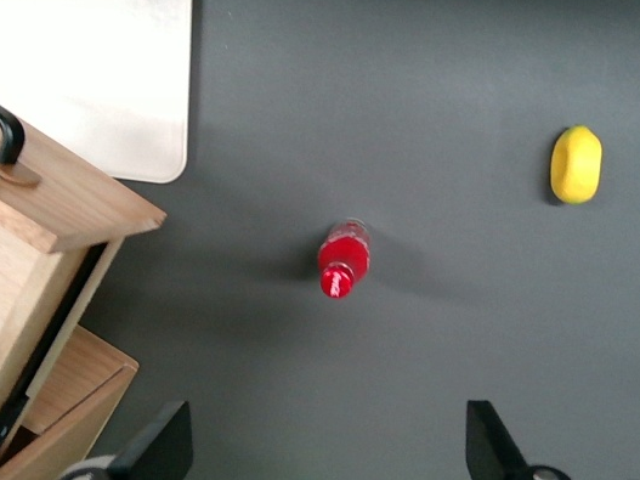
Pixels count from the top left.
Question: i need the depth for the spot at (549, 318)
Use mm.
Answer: 577

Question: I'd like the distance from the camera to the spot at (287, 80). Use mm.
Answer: 559

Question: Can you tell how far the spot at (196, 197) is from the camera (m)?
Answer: 0.604

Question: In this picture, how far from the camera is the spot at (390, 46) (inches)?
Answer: 21.1

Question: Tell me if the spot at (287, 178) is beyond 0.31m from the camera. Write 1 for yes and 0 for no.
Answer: 1

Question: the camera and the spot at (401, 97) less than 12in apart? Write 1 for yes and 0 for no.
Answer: 0

